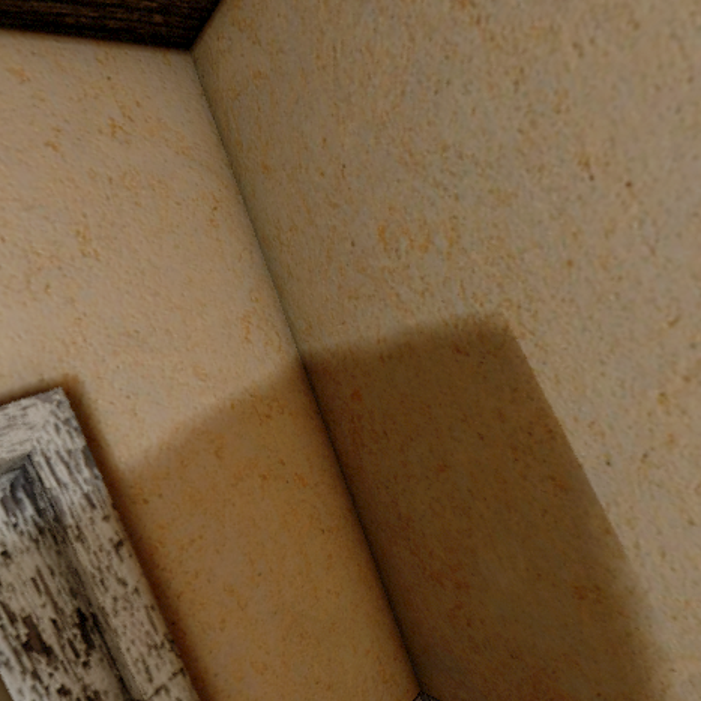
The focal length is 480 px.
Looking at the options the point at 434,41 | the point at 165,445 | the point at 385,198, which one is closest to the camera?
the point at 434,41

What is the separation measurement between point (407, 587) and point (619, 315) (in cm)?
68

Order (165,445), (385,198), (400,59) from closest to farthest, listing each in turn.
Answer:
(400,59) < (385,198) < (165,445)

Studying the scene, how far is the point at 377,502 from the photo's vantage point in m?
0.90

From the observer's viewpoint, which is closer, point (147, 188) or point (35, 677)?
point (35, 677)

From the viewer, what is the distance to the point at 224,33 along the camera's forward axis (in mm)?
798

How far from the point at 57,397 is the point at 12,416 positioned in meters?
0.05

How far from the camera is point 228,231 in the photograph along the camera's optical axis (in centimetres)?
88

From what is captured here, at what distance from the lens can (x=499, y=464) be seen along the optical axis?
661mm

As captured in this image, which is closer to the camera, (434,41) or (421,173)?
(434,41)

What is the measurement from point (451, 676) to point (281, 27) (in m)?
1.15

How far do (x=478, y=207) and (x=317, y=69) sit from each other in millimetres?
315

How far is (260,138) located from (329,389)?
44cm

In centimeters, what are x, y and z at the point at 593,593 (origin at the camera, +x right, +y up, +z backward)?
(33, -32, -61)

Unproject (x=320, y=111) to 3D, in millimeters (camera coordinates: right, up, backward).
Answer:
(-40, 340, -701)

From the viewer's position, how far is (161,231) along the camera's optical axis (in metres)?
0.80

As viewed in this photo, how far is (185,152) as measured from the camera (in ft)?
2.78

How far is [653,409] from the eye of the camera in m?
0.49

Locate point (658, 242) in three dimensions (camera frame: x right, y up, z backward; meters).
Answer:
(0.29, 0.10, -0.44)

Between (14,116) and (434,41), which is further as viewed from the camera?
(14,116)

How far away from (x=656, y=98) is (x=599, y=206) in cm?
10

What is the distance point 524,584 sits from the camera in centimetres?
70

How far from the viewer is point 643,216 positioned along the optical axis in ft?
1.47
